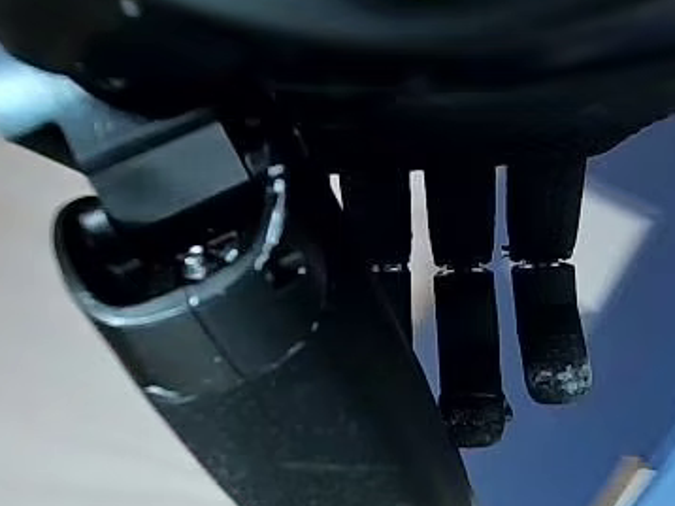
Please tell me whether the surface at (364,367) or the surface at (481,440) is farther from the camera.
surface at (481,440)

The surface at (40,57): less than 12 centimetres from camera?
Yes

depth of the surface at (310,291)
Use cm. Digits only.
6.2

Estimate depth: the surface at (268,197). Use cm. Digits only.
6.0

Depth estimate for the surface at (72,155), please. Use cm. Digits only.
6.2

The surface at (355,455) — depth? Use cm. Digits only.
7.0

